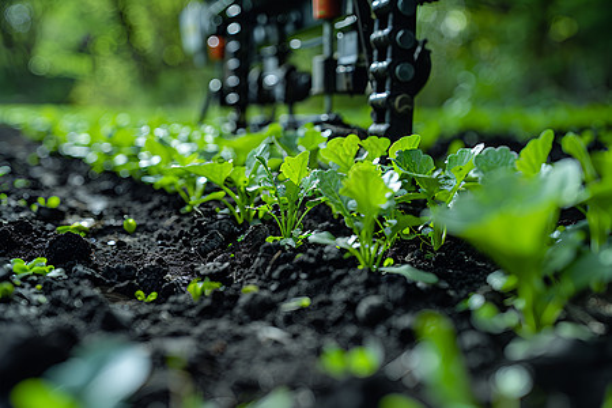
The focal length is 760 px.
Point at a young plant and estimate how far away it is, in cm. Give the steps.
Location: (518, 231)
Endpoints: (505, 166), (540, 329)
Apparent span = √((540 - 505)² + (329 - 166)²) = 167 px
Actual span ≈ 11.9 cm
Depth = focal length · actual span / apparent span = 760 · 11.9 / 167 = 54.2 cm
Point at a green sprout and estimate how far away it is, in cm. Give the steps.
Location: (289, 196)
Endpoints: (289, 157), (289, 245)
Apparent span = 245 - 157 = 88 px
Actual span ≈ 9.6 cm
Depth = focal length · actual span / apparent span = 760 · 9.6 / 88 = 82.9 cm
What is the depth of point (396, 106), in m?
1.021
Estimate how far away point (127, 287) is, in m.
0.764
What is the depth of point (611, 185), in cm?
57.0
